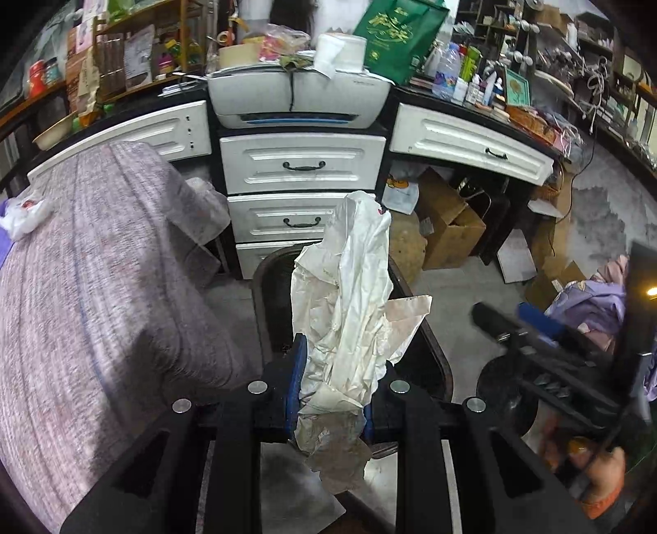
(1) From this vantage point, how far off is the surface at column 409, row 190? No need to be exact.
Solution: About 0.91 m
(2) The surface at column 396, row 134 or the crumpled plastic bag located at column 349, row 312, which one's closer?
Solution: The crumpled plastic bag located at column 349, row 312
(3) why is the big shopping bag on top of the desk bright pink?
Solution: it isn't pink, the bag on the desk is green.
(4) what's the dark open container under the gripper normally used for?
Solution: holding trash
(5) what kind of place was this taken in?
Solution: it's a cluttered indoor room with a desk, shelves and lots of stuff around.
(6) how far the crumpled plastic bag located at column 349, row 312 from the surface at column 303, row 359
No need to be exact.
Solution: About 0.03 m
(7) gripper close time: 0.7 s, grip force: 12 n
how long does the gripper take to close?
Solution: it takes 0.7 s to close.
